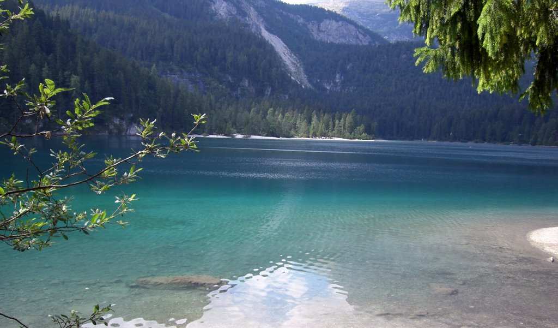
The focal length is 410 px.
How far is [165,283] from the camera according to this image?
1064 centimetres

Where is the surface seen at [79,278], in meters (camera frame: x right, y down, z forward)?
(-5.35, 3.05, 10.99)

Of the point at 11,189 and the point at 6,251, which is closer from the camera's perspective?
the point at 11,189

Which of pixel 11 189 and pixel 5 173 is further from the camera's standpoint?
pixel 5 173

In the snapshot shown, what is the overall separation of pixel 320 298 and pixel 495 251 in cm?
845

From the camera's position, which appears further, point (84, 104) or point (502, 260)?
point (502, 260)

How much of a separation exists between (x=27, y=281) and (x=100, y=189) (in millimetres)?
9420

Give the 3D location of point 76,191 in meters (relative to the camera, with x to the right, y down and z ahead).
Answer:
(-13.06, 1.76, 26.45)

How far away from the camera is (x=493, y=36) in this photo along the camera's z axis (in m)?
5.67

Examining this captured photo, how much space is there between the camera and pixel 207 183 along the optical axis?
33.0 metres

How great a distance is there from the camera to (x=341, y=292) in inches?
420

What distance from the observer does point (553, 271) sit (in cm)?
1271

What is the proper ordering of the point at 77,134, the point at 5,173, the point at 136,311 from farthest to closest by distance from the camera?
the point at 5,173 → the point at 136,311 → the point at 77,134

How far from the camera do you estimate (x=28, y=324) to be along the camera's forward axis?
328 inches

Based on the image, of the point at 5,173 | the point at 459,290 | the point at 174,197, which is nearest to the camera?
the point at 459,290

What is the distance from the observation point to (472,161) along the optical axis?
7112 centimetres

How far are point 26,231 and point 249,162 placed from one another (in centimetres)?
5006

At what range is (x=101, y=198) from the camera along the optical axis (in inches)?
958

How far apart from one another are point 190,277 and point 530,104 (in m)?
8.99

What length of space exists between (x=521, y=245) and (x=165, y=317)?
13.9 metres

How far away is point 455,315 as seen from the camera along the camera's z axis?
9.24 metres

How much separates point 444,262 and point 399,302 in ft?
14.4

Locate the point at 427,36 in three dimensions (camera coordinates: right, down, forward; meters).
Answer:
(2.54, -2.17, 7.02)
